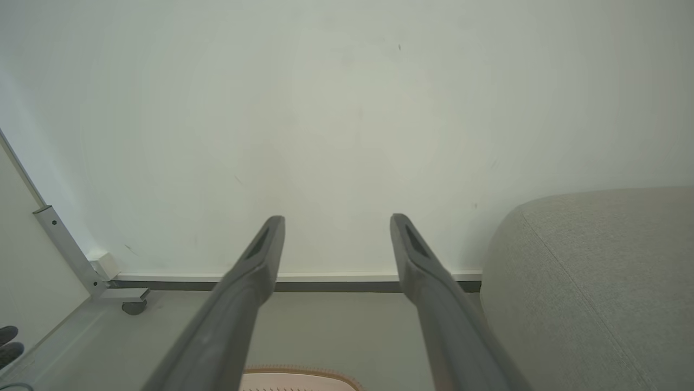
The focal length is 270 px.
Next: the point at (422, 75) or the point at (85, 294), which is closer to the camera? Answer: point at (422, 75)
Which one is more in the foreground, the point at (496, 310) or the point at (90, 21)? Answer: point at (496, 310)
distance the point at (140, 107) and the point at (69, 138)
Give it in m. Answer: 0.257
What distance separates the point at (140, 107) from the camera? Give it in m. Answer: 0.583
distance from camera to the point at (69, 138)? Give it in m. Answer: 0.645
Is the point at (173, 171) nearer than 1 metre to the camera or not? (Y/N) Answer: Y.
